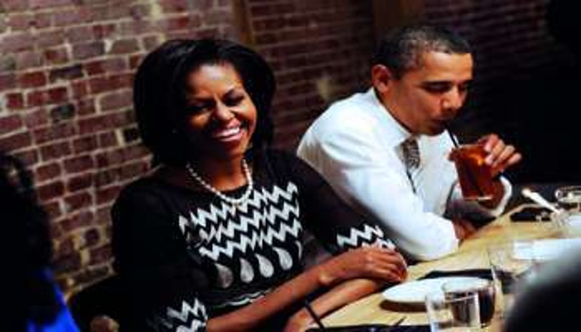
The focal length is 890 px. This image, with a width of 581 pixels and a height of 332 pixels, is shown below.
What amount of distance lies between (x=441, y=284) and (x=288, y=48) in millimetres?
3005

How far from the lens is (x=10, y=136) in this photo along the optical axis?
3236mm

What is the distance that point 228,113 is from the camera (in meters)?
2.40

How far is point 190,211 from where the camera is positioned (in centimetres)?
231

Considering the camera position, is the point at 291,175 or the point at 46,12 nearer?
the point at 291,175

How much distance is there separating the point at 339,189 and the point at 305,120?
2.11 metres

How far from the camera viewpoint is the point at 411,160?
2.94 meters

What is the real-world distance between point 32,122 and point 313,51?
2.04 m

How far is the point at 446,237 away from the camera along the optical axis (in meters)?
2.50

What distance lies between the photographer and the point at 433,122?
291cm

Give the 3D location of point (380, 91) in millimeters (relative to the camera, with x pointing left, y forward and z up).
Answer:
(-303, 2979, 251)

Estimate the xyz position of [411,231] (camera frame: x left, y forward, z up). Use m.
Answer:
(-0.35, 2.57, -0.19)

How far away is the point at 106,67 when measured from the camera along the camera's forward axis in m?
3.65

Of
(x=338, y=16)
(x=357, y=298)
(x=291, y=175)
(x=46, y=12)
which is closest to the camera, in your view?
(x=357, y=298)

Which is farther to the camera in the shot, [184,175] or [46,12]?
[46,12]

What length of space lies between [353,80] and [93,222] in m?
2.20

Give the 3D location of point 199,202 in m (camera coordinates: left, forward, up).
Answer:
(0.24, 2.34, -0.10)

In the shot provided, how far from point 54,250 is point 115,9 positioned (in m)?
1.05

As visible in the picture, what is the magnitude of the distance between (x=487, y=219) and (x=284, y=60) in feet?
6.92

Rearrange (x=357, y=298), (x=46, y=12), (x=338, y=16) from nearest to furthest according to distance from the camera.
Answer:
(x=357, y=298), (x=46, y=12), (x=338, y=16)

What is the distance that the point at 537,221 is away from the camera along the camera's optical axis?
259 cm

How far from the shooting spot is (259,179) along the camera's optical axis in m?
2.49
